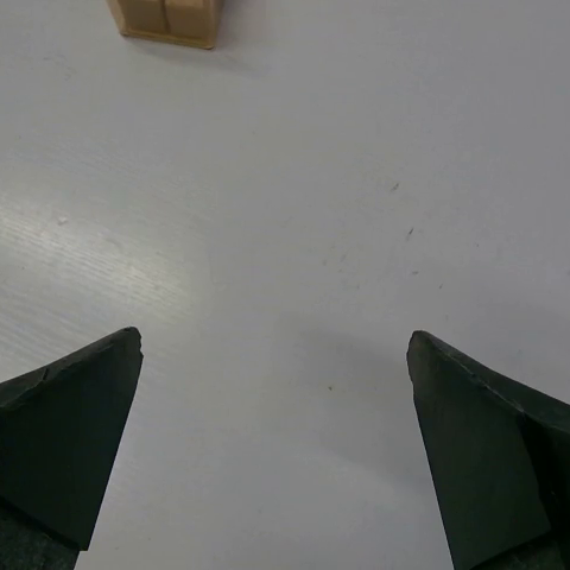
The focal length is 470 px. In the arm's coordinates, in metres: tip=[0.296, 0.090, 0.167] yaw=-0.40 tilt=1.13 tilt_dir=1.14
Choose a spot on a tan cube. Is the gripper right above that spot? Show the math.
Tan cube: at (189, 23)
Going straight down, the gripper lands at: (268, 372)
Gap right in the image: about -0.062 m
Gap up in the image: about 0.243 m
Image right, in the arm's axes = (cos(yaw), sin(yaw)) = (cos(-0.40), sin(-0.40)) = (0.921, -0.389)
Image up, in the arm's axes = (-sin(yaw), cos(yaw)) = (0.389, 0.921)
Move = gap right * image right + gap up * image up = -0.062 * (0.921, -0.389) + 0.243 * (0.389, 0.921) = (0.037, 0.248) m
Target = tip + move = (0.296, 0.090) + (0.037, 0.248) = (0.333, 0.338) m
Length of the move = sqrt(0.037^2 + 0.248^2) = 0.251 m
Lined up (within 0.02 m)? 0.251 >= 0.02, so no
